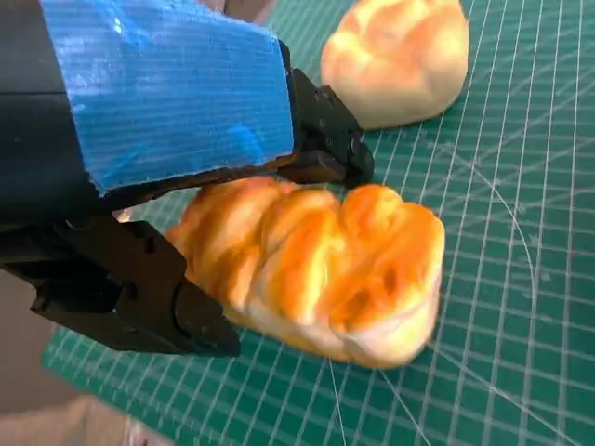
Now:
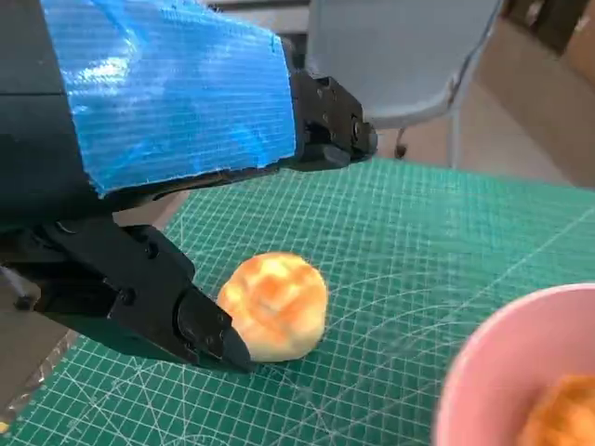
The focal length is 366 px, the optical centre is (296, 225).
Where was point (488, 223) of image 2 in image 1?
out of view
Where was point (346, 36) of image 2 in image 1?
out of view
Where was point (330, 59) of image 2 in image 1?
out of view
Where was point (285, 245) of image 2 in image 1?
hidden
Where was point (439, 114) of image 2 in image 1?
out of view
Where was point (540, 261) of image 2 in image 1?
out of view
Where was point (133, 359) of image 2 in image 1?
hidden
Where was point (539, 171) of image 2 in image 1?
out of view
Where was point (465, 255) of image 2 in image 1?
out of view
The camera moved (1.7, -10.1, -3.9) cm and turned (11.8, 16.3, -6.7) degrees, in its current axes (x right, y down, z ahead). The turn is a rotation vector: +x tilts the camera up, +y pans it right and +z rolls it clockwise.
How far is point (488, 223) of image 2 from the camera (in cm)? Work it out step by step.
Same point in image 1: out of view, so can't triangulate
Depth ≈ 34.1 cm
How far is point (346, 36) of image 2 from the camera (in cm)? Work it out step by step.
Same point in image 1: out of view, so can't triangulate
Depth ≈ 77.4 cm
